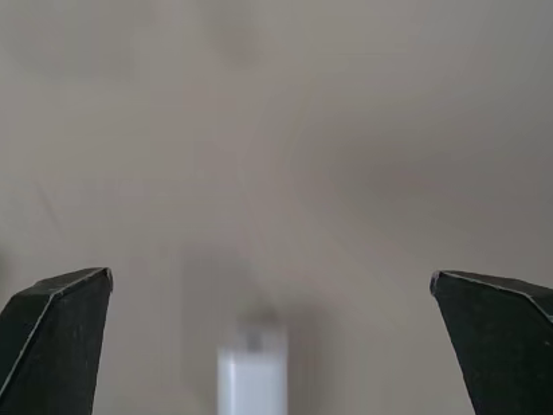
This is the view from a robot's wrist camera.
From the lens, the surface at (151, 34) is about 0.200m away.
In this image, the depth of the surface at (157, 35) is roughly 0.200m.
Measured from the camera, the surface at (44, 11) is 0.198m away.
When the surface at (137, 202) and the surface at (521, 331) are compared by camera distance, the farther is the surface at (137, 202).
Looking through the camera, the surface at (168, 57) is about 0.200m away.
